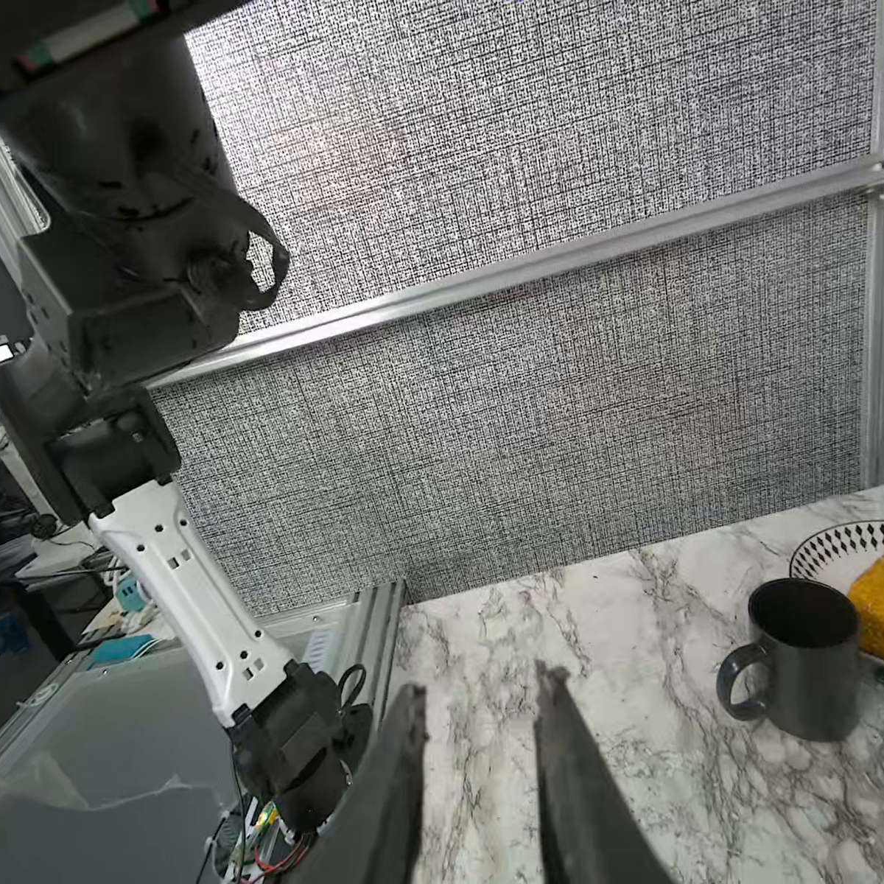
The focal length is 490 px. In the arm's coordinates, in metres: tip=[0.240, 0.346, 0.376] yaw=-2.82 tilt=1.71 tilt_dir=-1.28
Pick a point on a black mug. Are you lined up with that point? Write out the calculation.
Black mug: at (817, 670)
Going straight down, the gripper lands: below the image
Gap right in the image ≈ 0.209 m
Gap up in the image ≈ 0.244 m
Image right, in the arm's axes = (cos(yaw), sin(yaw)) = (cos(-2.82), sin(-2.82)) = (-0.949, -0.316)
Image up, in the arm's axes = (-sin(yaw), cos(yaw)) = (0.316, -0.949)
Move = gap right × image right + gap up × image up = 0.209 × (-0.949, -0.316) + 0.244 × (0.316, -0.949) = (-0.121, -0.298) m
New position = tip + move = (0.240, 0.346) + (-0.121, -0.298) = (0.119, 0.048) m
Length of the move = √((-0.121)² + (-0.298)²) = 0.322 m
Lined up (within 0.02 m)? 0.322 ≥ 0.02, so no
